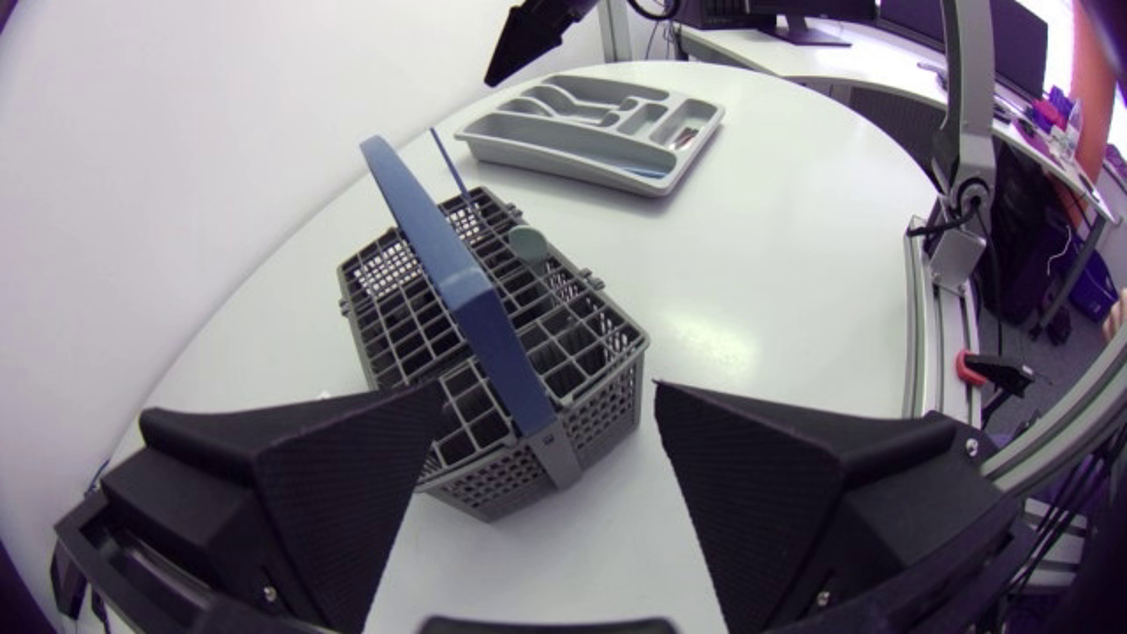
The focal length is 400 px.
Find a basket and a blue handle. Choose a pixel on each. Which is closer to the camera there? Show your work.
Basket: pixel (486, 474), depth ≈ 19.9 cm
Blue handle: pixel (471, 300), depth ≈ 12.7 cm
Compare the depths: 12.7 < 19.9
Closer: blue handle
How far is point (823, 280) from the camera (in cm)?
34.3
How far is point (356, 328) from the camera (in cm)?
25.1
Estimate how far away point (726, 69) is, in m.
0.78
